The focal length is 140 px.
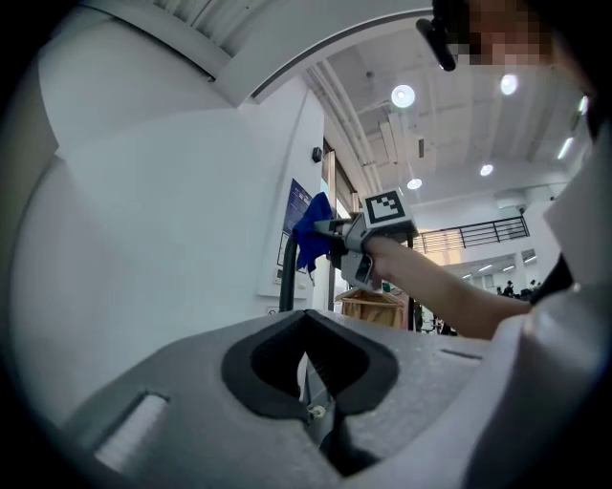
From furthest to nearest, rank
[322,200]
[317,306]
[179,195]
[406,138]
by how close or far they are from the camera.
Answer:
1. [406,138]
2. [317,306]
3. [179,195]
4. [322,200]

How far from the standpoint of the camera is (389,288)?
0.788 metres

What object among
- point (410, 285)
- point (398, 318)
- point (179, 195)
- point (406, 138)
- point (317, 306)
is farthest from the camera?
point (406, 138)

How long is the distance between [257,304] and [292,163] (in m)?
1.056

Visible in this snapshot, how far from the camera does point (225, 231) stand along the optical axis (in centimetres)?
62.2

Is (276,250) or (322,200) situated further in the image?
(276,250)

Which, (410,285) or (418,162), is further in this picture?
(418,162)

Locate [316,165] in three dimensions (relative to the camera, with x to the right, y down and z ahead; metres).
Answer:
(0.114, -0.855, 1.478)

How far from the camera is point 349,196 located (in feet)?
13.551

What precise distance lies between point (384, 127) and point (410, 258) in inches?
176.85

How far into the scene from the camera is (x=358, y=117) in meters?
2.454

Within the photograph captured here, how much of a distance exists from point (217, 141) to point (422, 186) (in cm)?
628.7

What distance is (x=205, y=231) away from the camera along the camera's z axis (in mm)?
543

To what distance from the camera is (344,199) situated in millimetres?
3689

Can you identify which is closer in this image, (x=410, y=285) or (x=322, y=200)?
(x=410, y=285)

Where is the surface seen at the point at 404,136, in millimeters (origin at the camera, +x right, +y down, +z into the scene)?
(2614, -2882, 2912)

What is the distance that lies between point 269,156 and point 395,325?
53.99 inches

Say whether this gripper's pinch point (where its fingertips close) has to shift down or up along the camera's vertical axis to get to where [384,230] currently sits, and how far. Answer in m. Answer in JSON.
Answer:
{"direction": "up", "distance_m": 0.072}

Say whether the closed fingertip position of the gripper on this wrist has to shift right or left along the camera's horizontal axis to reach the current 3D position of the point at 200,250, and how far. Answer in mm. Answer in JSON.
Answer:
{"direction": "left", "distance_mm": 447}

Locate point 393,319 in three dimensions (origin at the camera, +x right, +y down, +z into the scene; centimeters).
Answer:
(53.4, 47.2, 75.0)

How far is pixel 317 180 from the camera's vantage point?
1.431 meters

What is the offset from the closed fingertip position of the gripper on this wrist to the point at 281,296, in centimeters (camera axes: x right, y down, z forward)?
(-5.2, 4.2, 13.6)

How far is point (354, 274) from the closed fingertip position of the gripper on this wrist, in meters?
0.120

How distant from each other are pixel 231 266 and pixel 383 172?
555.9 cm

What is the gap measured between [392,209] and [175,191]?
70.9 cm

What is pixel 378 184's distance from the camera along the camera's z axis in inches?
168.52

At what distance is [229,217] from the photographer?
0.643m
